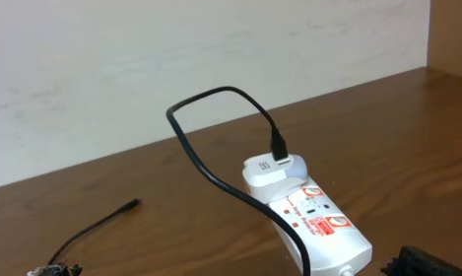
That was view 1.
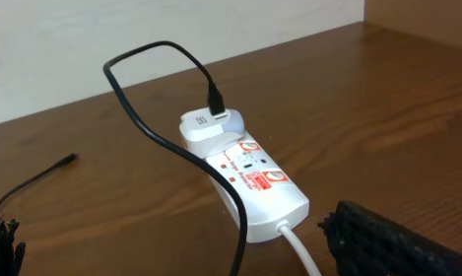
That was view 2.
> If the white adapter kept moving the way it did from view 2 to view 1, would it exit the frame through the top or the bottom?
the bottom
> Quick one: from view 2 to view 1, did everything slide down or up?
down
